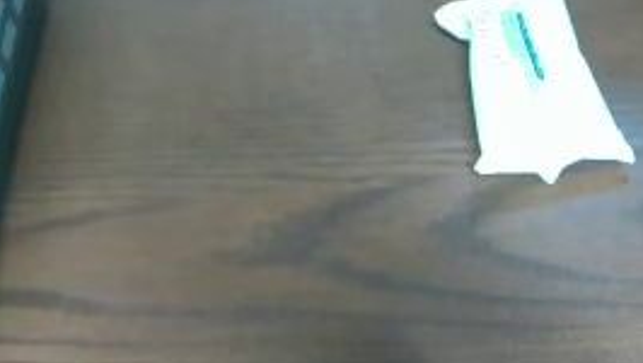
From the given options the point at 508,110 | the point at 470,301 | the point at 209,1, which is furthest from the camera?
the point at 209,1

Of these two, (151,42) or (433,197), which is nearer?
(433,197)

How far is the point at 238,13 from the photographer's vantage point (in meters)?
0.518

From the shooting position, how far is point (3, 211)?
46.2 centimetres

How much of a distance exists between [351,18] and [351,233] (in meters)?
0.153

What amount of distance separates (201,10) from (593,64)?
0.254 metres

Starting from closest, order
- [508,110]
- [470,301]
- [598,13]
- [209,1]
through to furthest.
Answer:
[470,301]
[508,110]
[598,13]
[209,1]

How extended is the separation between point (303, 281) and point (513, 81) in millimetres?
168

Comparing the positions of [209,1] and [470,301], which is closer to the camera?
[470,301]

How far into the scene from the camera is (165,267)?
43.3 centimetres

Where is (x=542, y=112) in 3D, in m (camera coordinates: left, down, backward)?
(-0.126, -0.039, -0.440)

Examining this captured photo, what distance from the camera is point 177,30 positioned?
0.516m

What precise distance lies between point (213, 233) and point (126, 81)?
12.7cm

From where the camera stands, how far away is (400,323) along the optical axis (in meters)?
0.402

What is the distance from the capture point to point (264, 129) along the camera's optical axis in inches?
18.51

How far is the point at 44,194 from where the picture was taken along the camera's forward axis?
465 mm

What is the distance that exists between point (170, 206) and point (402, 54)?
16.8 centimetres

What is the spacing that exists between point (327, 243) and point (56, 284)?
0.149 m

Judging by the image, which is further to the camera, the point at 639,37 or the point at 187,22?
the point at 187,22

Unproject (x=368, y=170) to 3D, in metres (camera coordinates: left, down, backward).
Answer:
(-0.027, -0.006, -0.448)

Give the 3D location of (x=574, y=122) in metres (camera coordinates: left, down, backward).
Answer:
(-0.142, -0.033, -0.436)

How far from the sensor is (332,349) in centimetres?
39.9

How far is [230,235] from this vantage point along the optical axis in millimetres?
438
